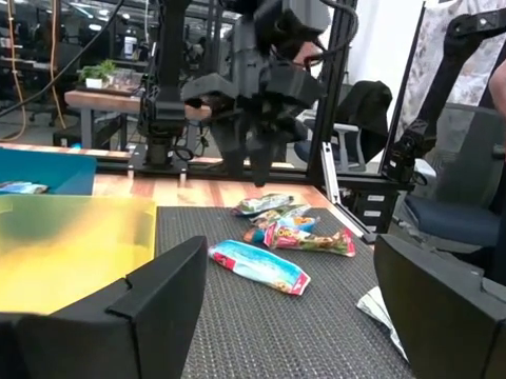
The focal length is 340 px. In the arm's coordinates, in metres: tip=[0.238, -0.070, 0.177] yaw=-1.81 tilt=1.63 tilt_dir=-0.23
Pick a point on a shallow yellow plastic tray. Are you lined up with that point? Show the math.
Shallow yellow plastic tray: at (41, 247)
Where the gripper would land if it went straight down: below the picture
Gap right in the picture ≈ -0.269 m
Gap up in the picture ≈ 0.288 m
Picture right, in the arm's axes = (cos(yaw), sin(yaw)) = (cos(-1.81), sin(-1.81)) = (-0.237, -0.972)
Picture up, in the arm's axes = (-sin(yaw), cos(yaw)) = (0.972, -0.237)
Move = gap right × picture right + gap up × picture up = -0.269 × (-0.237, -0.972) + 0.288 × (0.972, -0.237) = (0.344, 0.193) m
New position = tip + move = (0.238, -0.070) + (0.344, 0.193) = (0.582, 0.123) m
Length of the move = √(0.344² + 0.193²) = 0.394 m
Lined up (within 0.02 m)? 0.394 ≥ 0.02, so no
